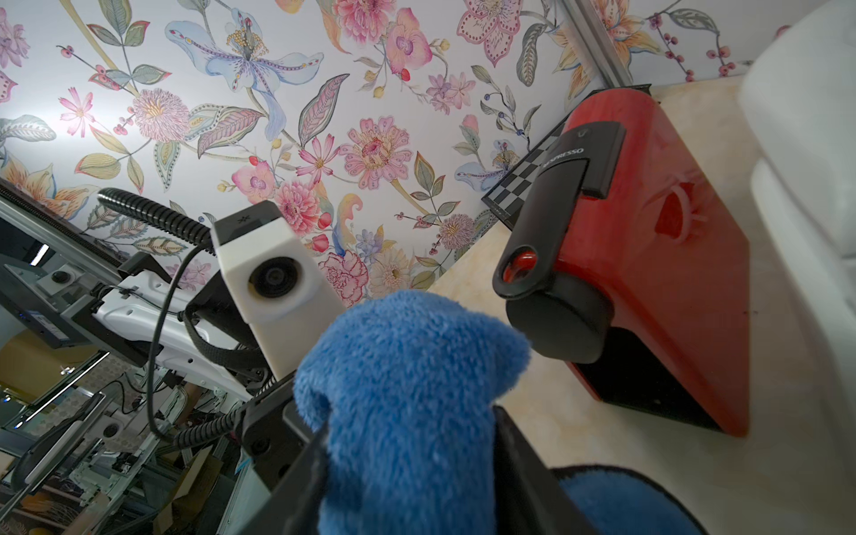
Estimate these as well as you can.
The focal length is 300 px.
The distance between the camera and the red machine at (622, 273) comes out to 6.9 in.
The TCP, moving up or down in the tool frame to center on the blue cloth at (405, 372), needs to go 1.3 in up.
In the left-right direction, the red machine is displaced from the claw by 4.7 in right.
